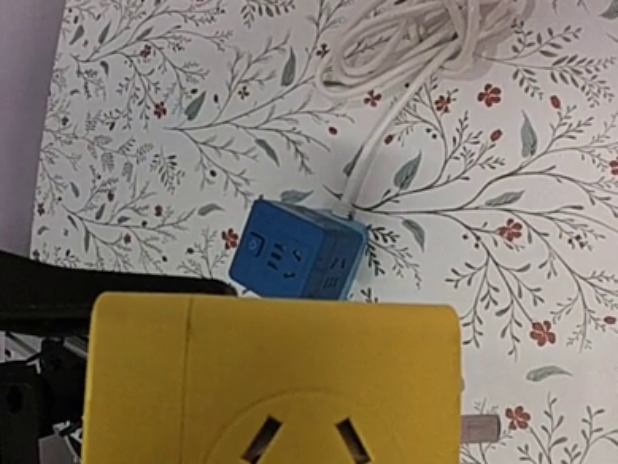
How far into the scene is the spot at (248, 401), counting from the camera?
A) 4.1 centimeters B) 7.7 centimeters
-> B) 7.7 centimeters
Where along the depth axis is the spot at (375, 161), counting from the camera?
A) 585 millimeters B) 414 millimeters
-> B) 414 millimeters
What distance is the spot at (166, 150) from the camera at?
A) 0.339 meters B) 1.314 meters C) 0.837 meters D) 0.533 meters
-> D) 0.533 meters
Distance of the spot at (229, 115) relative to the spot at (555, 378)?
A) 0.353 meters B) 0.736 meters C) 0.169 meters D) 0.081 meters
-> A) 0.353 meters
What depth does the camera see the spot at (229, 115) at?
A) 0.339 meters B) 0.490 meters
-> B) 0.490 meters
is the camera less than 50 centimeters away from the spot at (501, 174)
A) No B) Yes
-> B) Yes
